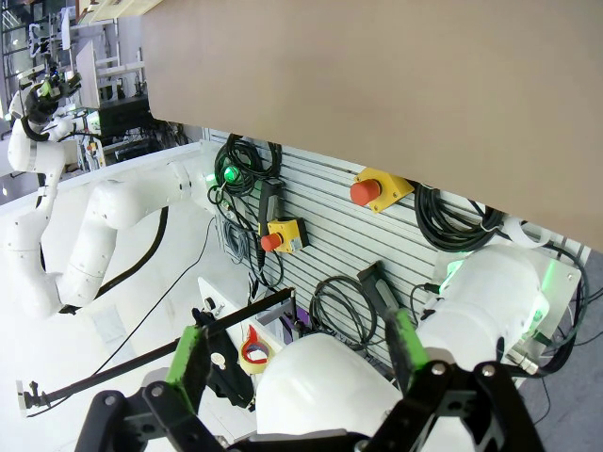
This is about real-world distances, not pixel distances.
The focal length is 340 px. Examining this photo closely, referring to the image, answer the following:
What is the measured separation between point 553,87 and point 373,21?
22.0cm

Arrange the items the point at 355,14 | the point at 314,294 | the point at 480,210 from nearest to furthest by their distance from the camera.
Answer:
the point at 355,14, the point at 480,210, the point at 314,294

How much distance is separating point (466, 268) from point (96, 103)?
10.102 feet

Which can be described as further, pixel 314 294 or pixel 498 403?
pixel 314 294

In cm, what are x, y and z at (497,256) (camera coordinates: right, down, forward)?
(28.4, 3.3, 43.5)

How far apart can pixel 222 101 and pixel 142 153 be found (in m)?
3.29

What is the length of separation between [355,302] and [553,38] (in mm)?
666

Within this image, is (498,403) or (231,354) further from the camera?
(231,354)

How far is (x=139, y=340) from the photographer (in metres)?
2.08

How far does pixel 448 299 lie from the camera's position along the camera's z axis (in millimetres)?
398

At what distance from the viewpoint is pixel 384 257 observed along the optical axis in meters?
0.66

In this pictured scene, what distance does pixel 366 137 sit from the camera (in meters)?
0.42

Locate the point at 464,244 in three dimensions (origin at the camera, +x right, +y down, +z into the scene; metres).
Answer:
(0.252, 0.017, 0.479)

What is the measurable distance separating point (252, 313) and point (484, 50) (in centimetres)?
61.6

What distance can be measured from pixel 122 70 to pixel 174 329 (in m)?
2.25

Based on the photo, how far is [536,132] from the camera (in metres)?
0.26

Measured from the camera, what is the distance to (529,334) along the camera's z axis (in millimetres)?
430

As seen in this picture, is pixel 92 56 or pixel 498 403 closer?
pixel 498 403

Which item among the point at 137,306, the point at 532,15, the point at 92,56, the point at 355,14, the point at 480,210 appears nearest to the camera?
the point at 532,15

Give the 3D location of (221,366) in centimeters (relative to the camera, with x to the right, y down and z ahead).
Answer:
(-29.0, 49.5, 117.8)

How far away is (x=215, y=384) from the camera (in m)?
1.22

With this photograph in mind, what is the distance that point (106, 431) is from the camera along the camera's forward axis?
0.08 m

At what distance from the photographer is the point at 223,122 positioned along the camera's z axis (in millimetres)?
666
